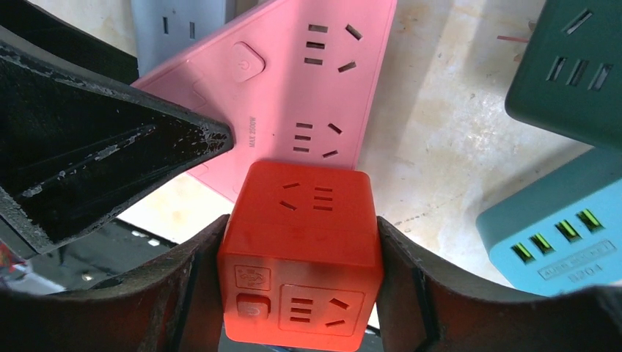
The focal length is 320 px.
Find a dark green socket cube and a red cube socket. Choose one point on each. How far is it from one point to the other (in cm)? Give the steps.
Dark green socket cube: at (564, 95), depth: about 10.7 cm
Red cube socket: at (301, 273), depth: about 10.9 cm
Gap across the image: about 10.8 cm
Depth gap = 10.9 - 10.7 = 0.2 cm
Straight-line distance = sqrt(gap across the image^2 + depth gap^2) = sqrt(10.8^2 + 0.2^2) = 10.8 cm
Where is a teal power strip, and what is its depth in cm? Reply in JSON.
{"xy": [551, 230], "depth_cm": 14.9}
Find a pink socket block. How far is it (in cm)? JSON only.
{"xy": [277, 76], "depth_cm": 13.4}
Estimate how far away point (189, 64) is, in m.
0.133
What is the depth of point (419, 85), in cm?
16.7
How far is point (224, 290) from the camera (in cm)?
11.4
